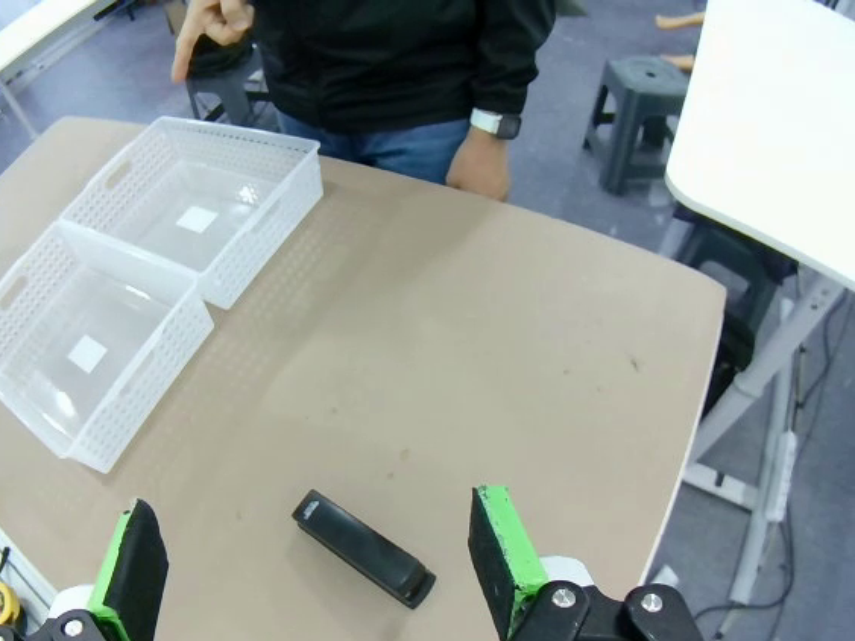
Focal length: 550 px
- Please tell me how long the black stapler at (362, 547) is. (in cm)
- 11.9 cm.
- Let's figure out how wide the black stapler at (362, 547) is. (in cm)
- 3.2 cm.
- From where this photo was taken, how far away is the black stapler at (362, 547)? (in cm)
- 39.0 cm.
